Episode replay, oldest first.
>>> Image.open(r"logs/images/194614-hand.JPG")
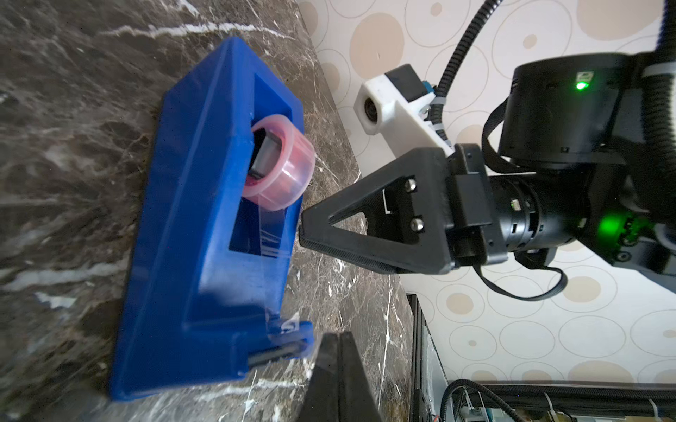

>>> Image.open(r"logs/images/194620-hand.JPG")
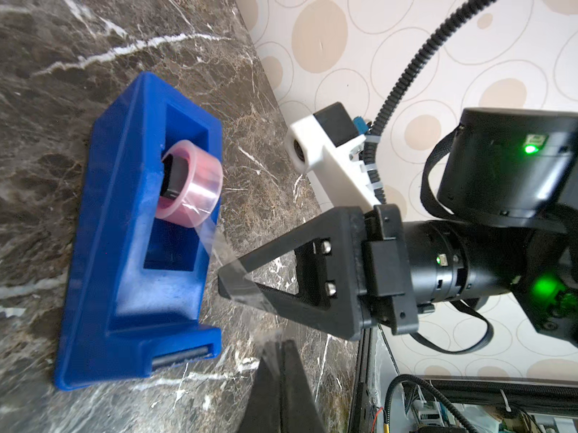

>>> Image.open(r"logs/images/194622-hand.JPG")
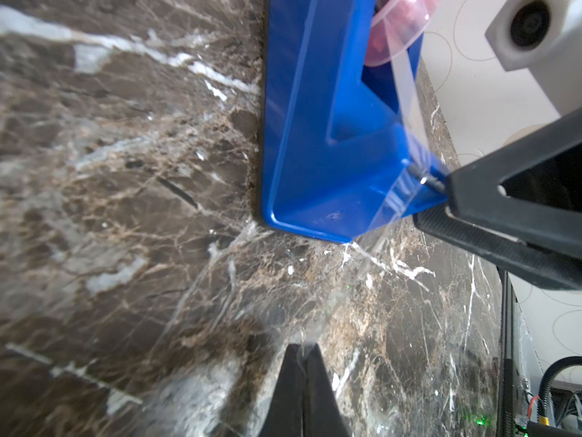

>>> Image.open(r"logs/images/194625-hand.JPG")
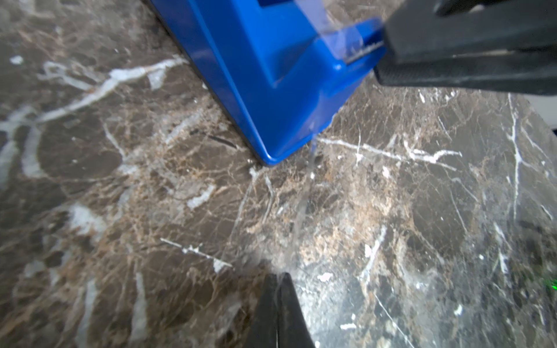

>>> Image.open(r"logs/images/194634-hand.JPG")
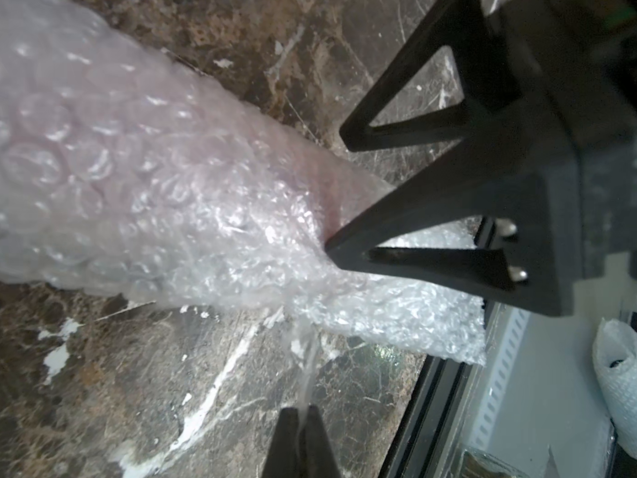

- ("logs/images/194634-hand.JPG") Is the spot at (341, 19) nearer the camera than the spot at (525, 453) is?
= Yes.
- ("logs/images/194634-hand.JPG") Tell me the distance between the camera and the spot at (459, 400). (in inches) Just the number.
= 10.9
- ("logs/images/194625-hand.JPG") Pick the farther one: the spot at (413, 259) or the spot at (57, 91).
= spot at (413, 259)
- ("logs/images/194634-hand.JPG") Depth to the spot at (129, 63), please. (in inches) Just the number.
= 3.6
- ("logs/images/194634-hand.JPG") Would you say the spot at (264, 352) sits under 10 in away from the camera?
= Yes.
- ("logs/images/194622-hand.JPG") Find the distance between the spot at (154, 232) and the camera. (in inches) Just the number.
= 3.3
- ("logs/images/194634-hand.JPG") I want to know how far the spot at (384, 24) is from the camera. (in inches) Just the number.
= 8.9
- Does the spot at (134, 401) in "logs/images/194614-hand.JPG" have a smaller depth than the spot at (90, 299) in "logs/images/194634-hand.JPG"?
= Yes.
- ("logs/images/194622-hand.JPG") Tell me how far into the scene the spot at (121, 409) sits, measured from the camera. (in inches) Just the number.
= 2.8
